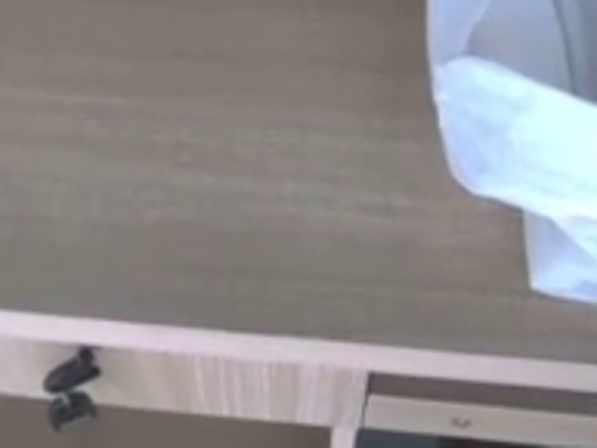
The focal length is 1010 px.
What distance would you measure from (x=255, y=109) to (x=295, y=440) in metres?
0.598

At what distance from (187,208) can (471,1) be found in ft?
0.567

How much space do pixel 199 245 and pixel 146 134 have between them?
74 mm

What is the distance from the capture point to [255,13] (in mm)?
587

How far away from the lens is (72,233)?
1.655ft

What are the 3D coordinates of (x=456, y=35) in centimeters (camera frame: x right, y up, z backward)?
(6.6, 7.9, -43.6)

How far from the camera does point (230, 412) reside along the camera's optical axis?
0.606 metres

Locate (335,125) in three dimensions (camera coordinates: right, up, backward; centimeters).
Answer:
(1.9, 5.2, -54.5)

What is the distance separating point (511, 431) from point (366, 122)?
0.657ft

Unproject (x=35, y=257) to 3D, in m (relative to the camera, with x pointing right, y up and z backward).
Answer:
(-0.128, -0.017, -0.496)

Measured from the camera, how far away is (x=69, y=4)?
58.8 cm

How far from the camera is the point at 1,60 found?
56.4cm

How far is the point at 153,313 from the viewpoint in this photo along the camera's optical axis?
1.578 ft

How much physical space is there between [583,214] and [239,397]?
0.791 feet

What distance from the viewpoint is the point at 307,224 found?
51.0cm

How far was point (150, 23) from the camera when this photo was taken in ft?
1.908

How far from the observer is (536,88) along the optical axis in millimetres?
384

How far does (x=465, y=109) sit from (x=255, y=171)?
150 millimetres
